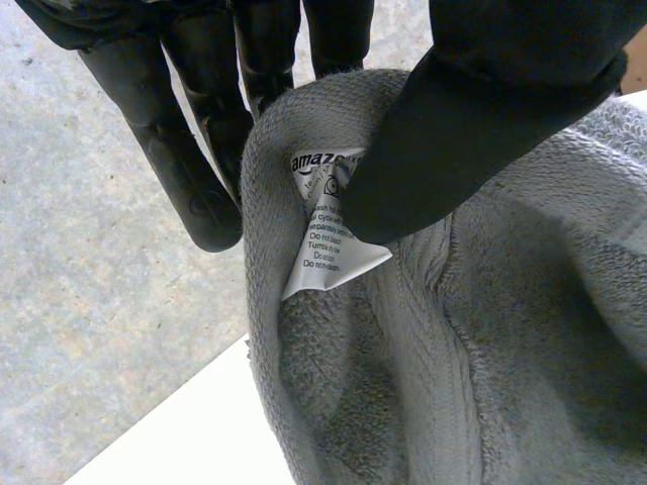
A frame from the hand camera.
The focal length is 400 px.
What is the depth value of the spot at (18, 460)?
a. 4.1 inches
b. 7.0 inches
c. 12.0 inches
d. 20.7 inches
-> d. 20.7 inches
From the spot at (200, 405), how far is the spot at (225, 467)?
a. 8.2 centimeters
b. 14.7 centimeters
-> b. 14.7 centimeters
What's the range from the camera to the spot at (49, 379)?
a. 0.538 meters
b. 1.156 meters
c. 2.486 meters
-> a. 0.538 meters
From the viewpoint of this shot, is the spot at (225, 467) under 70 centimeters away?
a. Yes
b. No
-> a. Yes
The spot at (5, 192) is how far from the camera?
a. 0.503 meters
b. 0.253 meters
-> a. 0.503 meters
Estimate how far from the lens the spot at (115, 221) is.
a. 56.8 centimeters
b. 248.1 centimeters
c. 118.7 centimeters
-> a. 56.8 centimeters
